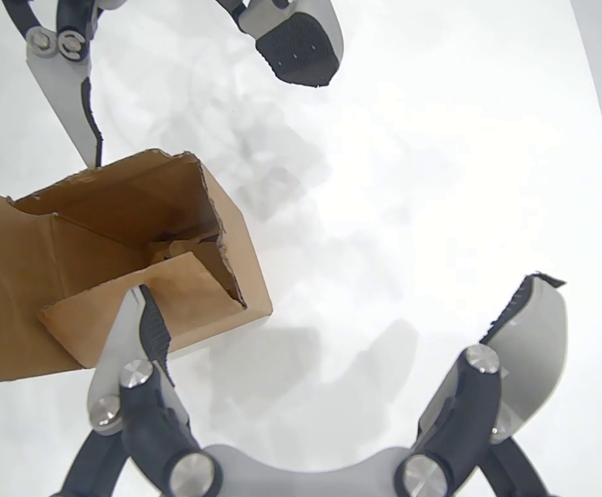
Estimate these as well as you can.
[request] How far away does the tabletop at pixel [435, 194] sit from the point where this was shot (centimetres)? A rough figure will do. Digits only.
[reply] 23
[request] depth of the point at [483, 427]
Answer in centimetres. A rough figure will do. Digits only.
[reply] 6
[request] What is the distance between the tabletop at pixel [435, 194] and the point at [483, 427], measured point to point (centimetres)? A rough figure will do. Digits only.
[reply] 20
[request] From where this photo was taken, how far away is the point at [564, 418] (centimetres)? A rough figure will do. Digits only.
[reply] 19
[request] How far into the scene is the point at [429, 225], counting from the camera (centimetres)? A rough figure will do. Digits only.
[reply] 23
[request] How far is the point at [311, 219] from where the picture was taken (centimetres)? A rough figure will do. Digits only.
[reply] 23
